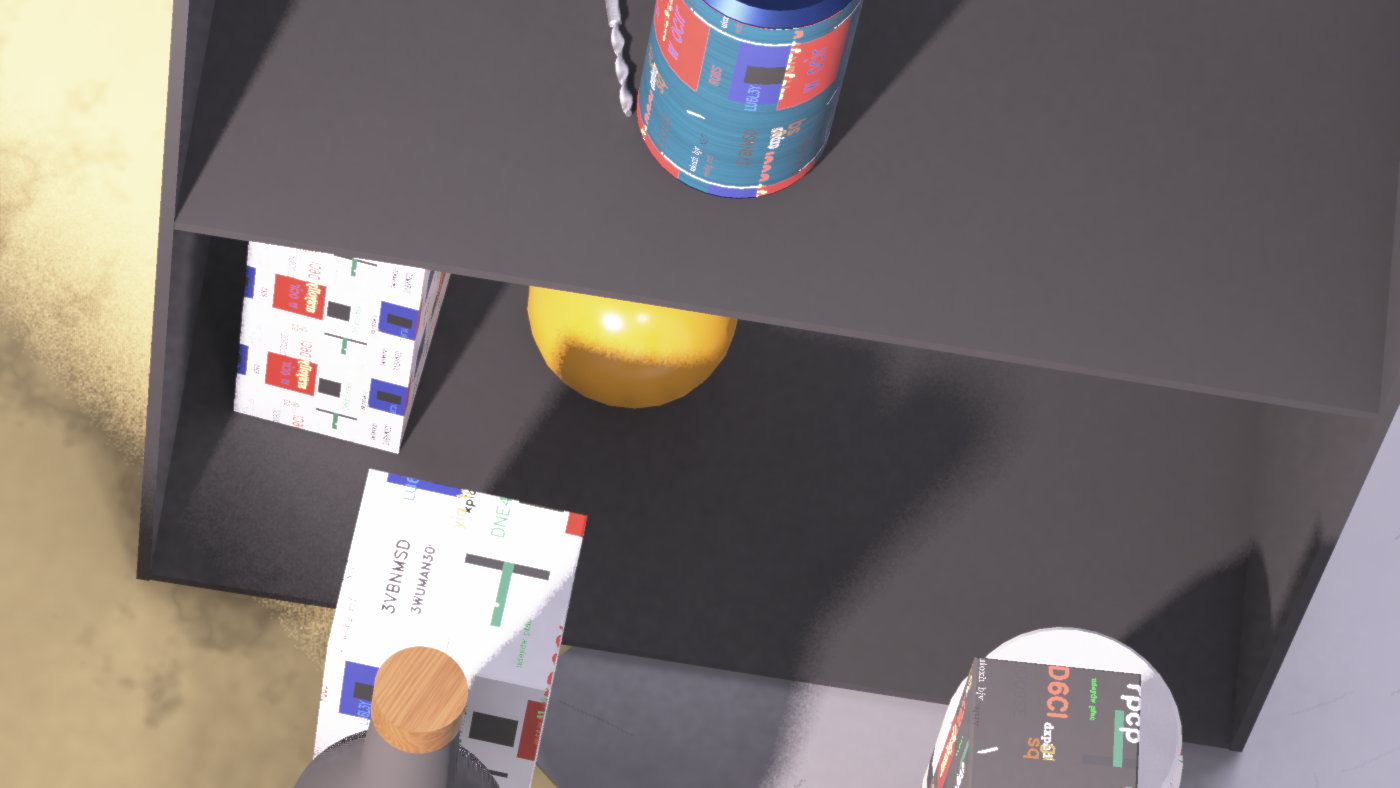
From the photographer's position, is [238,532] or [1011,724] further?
[238,532]

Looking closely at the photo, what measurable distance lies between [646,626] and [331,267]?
19.7 cm

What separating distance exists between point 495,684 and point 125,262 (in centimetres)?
34.8

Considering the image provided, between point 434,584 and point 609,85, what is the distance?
0.588ft

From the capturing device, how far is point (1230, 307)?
2.128 m

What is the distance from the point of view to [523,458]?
238.1 centimetres

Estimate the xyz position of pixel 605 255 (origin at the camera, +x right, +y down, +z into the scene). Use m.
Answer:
(-0.032, -0.046, 2.112)

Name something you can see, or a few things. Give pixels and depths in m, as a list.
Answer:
- box (458, 604): 2.140 m

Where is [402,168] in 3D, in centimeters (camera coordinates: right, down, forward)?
(-10.0, -7.6, 211.8)

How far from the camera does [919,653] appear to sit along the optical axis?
7.748 ft

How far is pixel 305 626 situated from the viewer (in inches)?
92.45

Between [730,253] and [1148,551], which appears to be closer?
[730,253]

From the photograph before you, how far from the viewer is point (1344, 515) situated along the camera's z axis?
7.162 feet

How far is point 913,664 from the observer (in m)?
2.359

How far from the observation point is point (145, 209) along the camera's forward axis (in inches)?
95.30

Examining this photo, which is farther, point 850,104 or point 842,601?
point 842,601

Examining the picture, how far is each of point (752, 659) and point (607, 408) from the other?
4.55 inches

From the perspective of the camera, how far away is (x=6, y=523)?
2.354m
